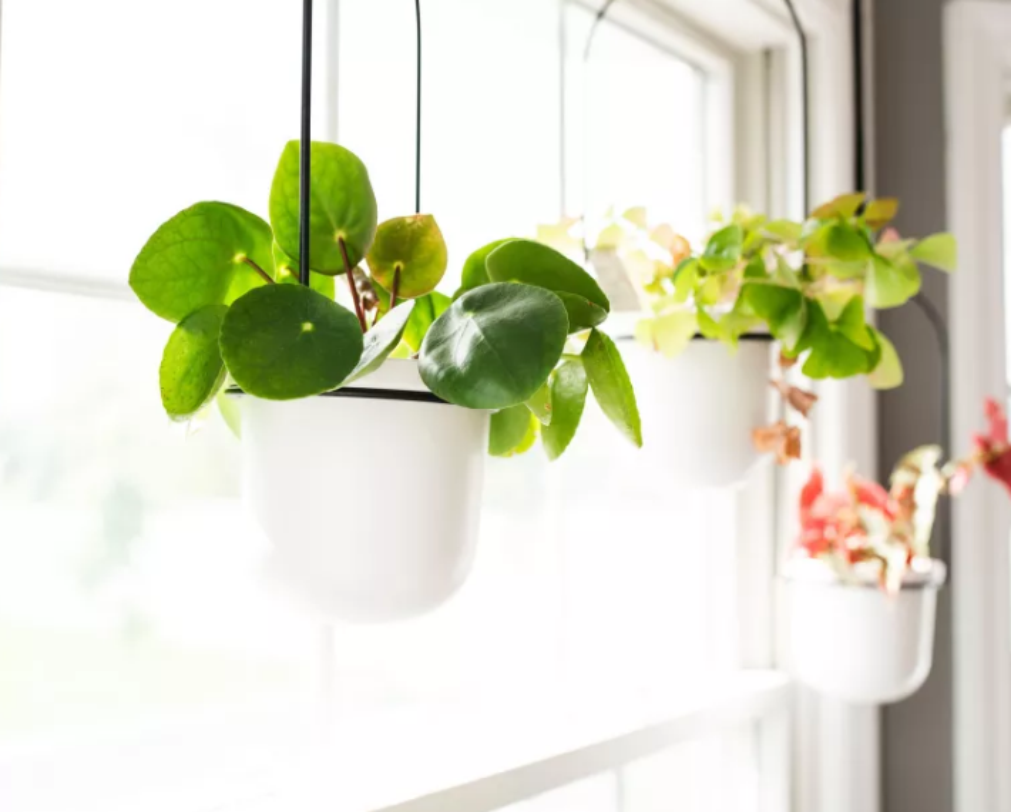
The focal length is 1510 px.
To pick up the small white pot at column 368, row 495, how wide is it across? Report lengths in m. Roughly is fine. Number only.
0.15
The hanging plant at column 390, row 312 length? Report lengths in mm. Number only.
276
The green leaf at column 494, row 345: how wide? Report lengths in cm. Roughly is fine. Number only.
8
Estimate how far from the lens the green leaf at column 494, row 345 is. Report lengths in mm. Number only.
793
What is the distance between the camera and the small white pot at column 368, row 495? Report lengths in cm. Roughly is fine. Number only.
85
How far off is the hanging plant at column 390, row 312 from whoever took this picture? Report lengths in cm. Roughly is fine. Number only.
84
